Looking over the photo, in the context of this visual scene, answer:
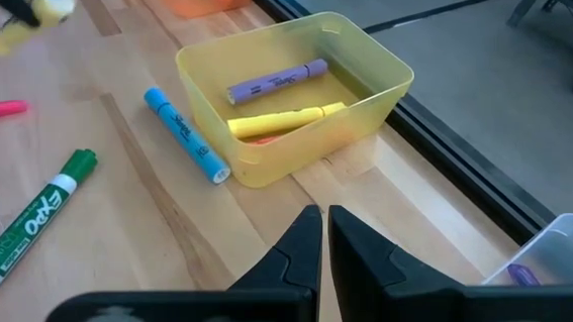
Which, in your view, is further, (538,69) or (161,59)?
(538,69)

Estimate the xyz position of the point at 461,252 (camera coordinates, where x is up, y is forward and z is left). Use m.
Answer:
(-0.076, 0.263, -0.144)

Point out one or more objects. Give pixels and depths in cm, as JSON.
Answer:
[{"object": "purple marker", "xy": [278, 83], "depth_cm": 34.8}, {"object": "green-capped white marker", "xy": [33, 226], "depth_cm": 22.7}, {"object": "blue marker", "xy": [187, 134], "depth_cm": 28.7}]

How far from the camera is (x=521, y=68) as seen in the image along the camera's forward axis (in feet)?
6.664

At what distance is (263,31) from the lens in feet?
1.033

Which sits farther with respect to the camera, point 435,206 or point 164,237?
point 435,206

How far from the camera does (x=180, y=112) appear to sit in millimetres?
325

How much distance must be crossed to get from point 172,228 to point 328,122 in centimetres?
14.4

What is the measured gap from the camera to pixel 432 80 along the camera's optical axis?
6.035 ft

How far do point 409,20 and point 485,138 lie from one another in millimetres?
1070

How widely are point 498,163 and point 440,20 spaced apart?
1269 mm

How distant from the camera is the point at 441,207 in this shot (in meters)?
0.289

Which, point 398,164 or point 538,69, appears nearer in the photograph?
point 398,164

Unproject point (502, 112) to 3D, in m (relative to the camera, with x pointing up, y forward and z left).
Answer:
(0.263, 1.736, -1.175)

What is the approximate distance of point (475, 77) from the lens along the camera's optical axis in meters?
1.908

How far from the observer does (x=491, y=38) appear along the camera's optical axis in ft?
7.285

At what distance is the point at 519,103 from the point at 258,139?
6.685 ft

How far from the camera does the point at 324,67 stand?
0.373 metres
